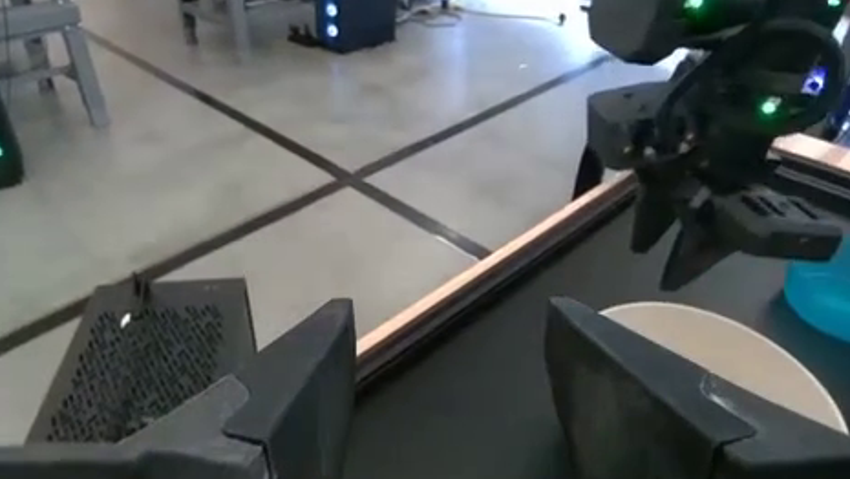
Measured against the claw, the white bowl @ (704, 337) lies right.
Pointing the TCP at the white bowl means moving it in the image down.
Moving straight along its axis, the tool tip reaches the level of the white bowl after 296 mm.
